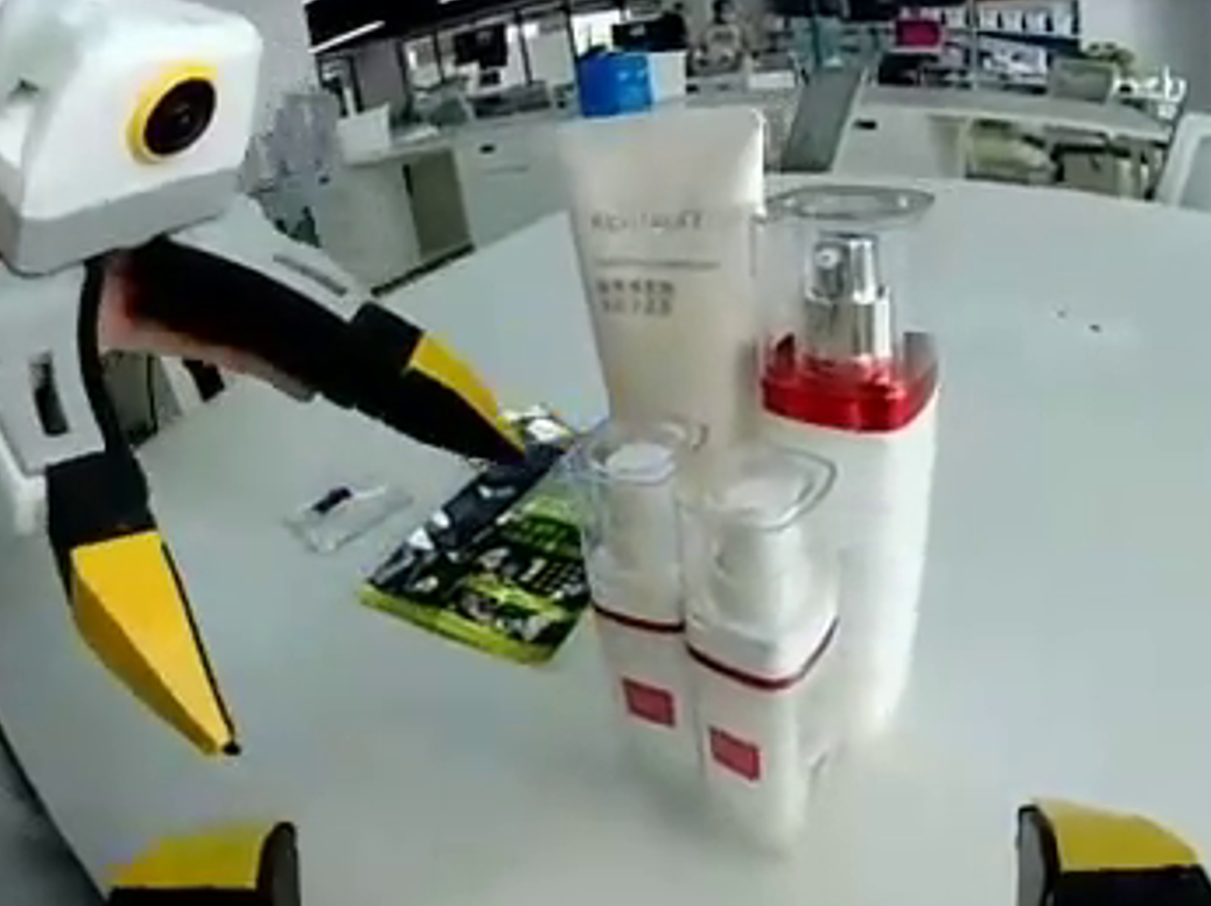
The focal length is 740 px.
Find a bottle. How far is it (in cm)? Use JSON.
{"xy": [754, 568], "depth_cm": 14.2}
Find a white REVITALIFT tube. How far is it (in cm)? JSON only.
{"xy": [670, 187], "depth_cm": 16.8}
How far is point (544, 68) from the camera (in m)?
4.93
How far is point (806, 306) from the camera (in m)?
0.16
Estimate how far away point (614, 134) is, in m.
0.17
